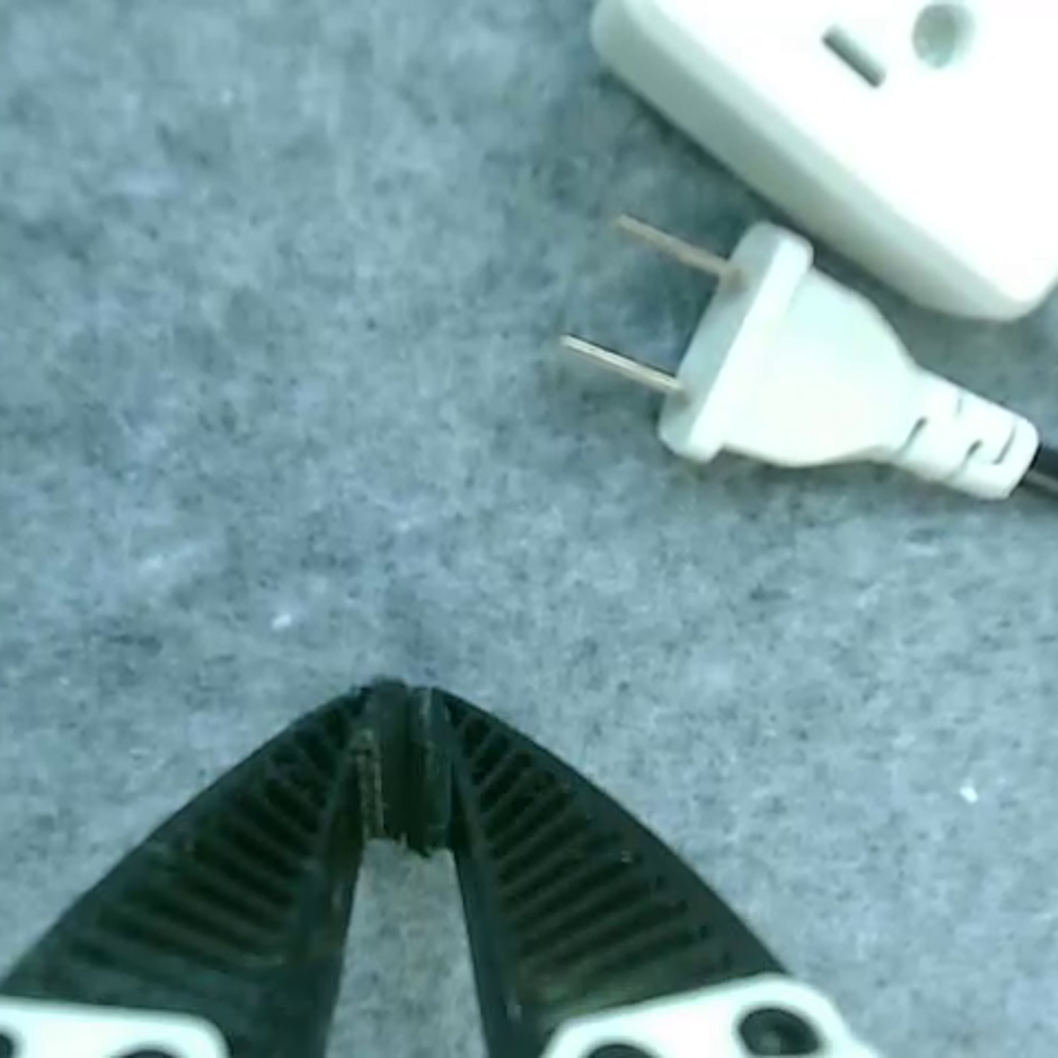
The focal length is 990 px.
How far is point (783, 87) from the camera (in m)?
0.084
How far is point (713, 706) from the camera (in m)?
0.122
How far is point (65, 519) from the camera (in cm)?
11.3
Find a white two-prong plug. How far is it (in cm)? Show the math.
Location: (794, 375)
Opposite edges: (738, 452), (863, 298)
Span in pixels = sqrt((863 - 738)**2 + (452 - 298)**2) = 198 px
Actual span ~ 1.9 cm
Distance = focal length * actual span / span in pixels = 990 * 1.9 / 198 = 9.5 cm
